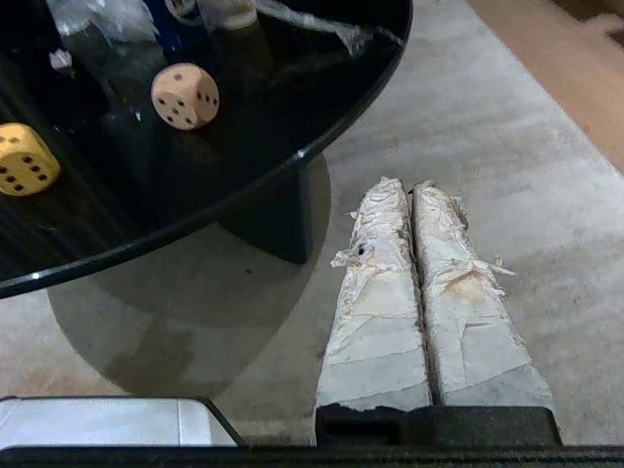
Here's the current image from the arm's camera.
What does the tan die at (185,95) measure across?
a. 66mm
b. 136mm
a
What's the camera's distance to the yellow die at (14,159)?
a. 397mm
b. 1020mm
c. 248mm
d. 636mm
a
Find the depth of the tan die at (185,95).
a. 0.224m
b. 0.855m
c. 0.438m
c
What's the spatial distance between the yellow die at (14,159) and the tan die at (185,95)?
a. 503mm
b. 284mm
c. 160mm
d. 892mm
c
